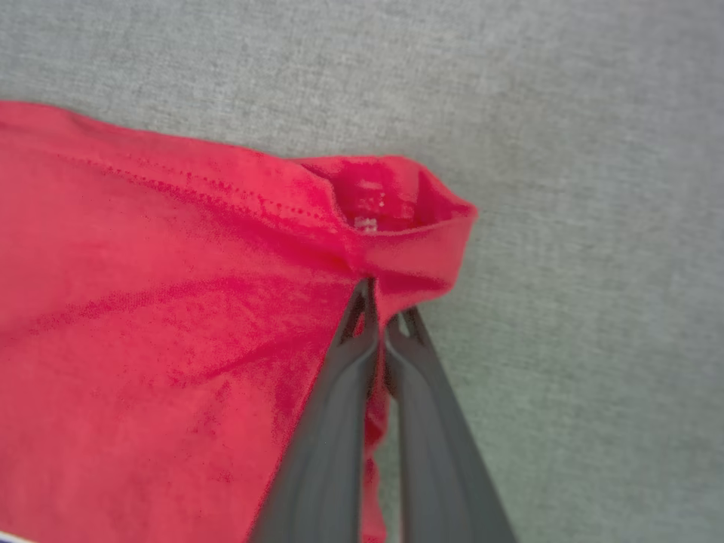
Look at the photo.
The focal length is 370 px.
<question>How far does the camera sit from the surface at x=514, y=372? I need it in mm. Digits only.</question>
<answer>113</answer>
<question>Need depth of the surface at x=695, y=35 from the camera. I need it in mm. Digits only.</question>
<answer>109</answer>
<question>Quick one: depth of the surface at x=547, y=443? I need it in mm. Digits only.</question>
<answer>113</answer>
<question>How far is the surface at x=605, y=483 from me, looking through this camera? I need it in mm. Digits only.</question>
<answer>113</answer>
